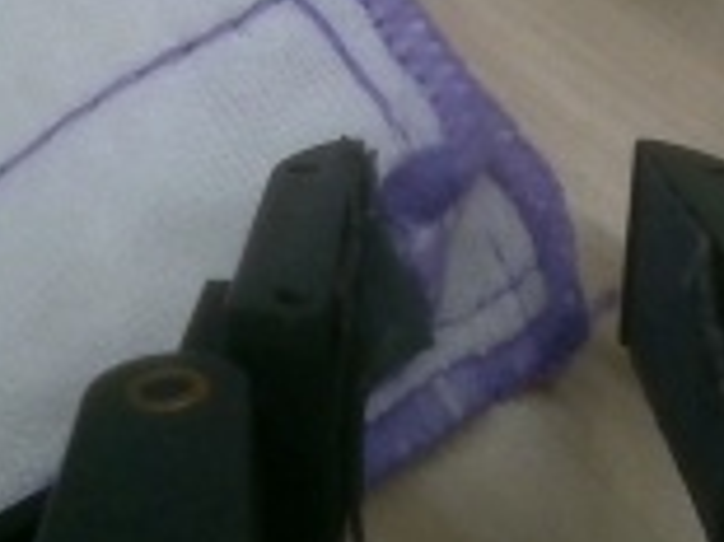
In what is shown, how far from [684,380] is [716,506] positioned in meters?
0.011

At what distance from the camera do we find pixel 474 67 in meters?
0.126

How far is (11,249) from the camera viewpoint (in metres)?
0.099

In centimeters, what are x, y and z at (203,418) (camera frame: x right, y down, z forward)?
(-1.0, 0.9, 6.5)

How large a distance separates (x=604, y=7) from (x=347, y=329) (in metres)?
0.070

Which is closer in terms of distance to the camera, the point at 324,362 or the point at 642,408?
the point at 324,362

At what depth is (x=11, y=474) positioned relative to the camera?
9.6 centimetres

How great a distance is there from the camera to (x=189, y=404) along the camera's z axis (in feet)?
0.216

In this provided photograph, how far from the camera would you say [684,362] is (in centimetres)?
8.4

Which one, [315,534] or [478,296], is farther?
[478,296]

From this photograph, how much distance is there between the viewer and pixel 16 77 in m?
0.103

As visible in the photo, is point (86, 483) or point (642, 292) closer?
point (86, 483)

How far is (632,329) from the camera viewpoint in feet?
0.368

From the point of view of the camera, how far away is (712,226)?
8.0cm

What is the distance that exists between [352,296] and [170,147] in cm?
3.0

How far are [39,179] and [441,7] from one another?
56 mm

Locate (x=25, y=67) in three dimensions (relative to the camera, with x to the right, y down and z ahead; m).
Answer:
(-0.034, -0.021, 0.103)

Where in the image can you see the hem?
(478, 175)
